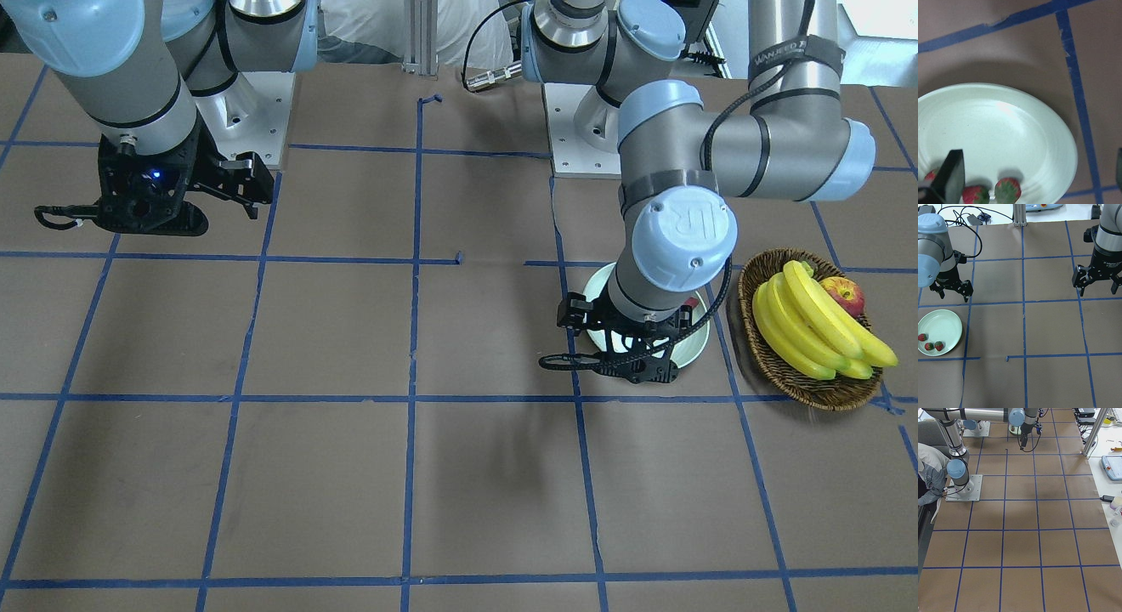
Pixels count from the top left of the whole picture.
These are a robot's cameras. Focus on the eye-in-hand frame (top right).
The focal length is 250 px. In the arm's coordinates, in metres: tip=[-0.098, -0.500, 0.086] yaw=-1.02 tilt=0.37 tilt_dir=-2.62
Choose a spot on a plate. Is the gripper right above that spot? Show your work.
Plate: pixel (1007, 124)
Spot straight below the gripper: (1035, 81)
Gap right in the image ~ -0.029 m
Gap up in the image ~ -0.044 m
Image right, in the arm's axes = (cos(yaw), sin(yaw)) = (cos(-1.02), sin(-1.02)) = (0.523, -0.852)
Image up, in the arm's axes = (-sin(yaw), cos(yaw)) = (0.852, 0.523)
Move = gap right * image right + gap up * image up = -0.029 * (0.523, -0.852) + (-0.044) * (0.852, 0.523) = (-0.053, 0.002) m
New position = tip + move = (-0.098, -0.500) + (-0.053, 0.002) = (-0.151, -0.498) m
Length of the move = sqrt((-0.053)**2 + 0.002**2) = 0.053 m
Lined up (within 0.02 m)? 0.053 >= 0.02, so no
